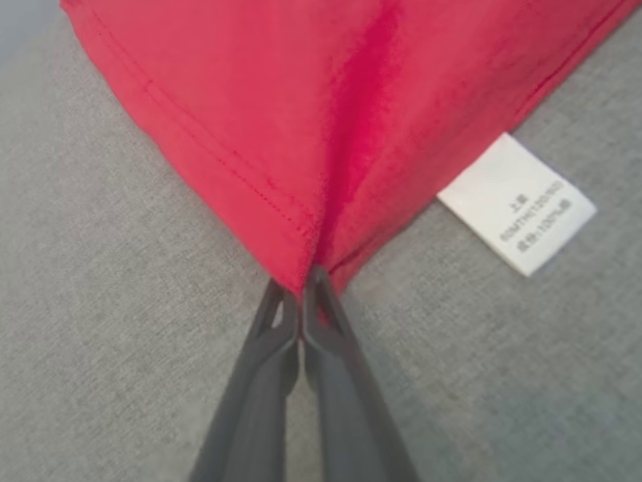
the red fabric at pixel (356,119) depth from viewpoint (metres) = 0.12
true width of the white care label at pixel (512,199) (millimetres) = 32
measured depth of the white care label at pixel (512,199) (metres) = 0.10
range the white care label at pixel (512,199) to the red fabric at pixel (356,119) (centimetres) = 5
